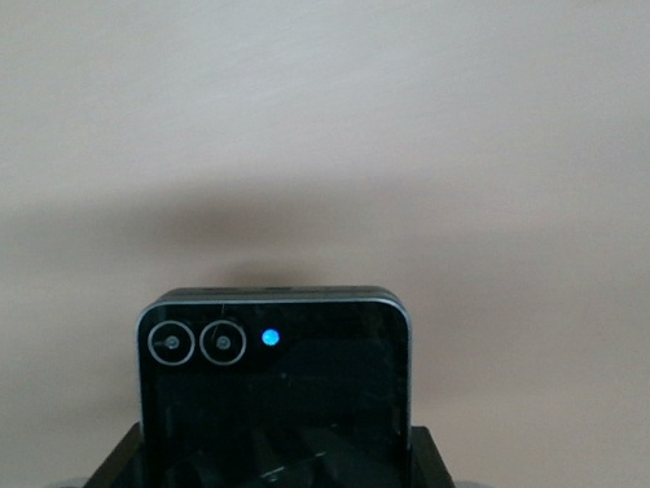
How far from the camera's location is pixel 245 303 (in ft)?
0.438

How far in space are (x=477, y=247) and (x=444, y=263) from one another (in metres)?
0.017

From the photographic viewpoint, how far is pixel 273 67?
21.3 cm

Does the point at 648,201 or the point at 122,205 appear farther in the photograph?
the point at 648,201

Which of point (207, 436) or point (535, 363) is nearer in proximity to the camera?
point (207, 436)

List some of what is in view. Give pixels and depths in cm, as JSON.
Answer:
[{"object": "small squarish black phone", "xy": [277, 438], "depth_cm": 13.7}]

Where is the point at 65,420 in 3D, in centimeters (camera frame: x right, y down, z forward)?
(-12.4, 8.4, 23.3)

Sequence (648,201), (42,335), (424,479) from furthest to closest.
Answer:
1. (648,201)
2. (42,335)
3. (424,479)

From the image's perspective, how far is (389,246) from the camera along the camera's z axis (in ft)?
0.771

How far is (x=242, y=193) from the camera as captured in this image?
0.222m

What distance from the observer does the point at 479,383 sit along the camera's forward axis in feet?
0.840

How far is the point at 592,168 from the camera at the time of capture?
0.786ft

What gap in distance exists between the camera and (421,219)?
234mm

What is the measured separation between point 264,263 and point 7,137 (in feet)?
0.394

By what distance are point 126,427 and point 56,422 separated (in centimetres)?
3.2

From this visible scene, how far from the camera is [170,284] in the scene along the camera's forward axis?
226 millimetres

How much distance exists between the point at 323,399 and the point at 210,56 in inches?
5.83

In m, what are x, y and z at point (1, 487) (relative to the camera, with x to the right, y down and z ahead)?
(-0.158, 0.119, 0.236)
